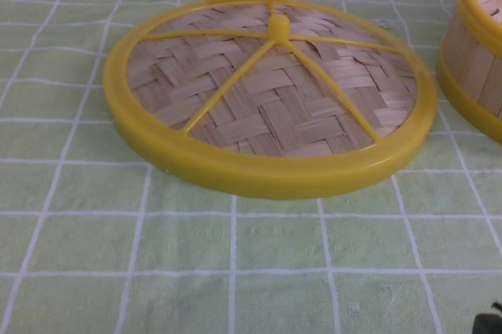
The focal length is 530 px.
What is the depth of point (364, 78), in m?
0.342
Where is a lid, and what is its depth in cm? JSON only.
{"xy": [281, 115], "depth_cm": 30.7}
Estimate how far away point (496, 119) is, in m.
0.354
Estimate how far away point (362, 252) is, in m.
0.275
